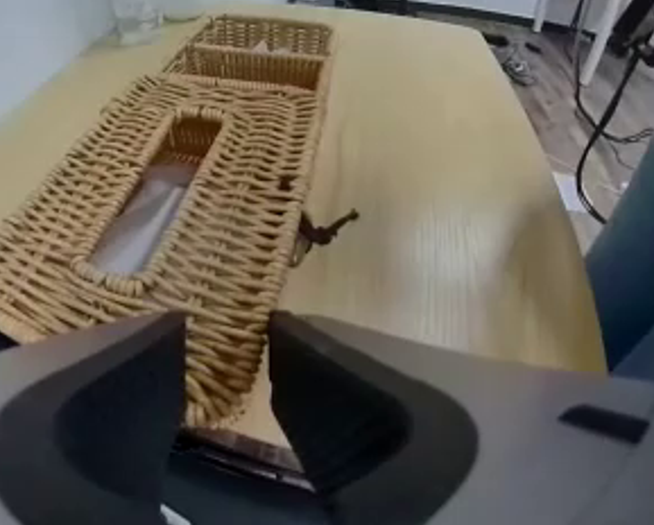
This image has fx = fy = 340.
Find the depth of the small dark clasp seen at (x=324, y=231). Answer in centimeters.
26.1
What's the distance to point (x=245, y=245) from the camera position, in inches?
5.6
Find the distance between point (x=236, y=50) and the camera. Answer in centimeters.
22.6
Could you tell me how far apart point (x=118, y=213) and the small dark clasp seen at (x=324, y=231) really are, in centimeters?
15.3
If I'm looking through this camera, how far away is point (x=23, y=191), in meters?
0.221
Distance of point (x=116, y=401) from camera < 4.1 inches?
yes
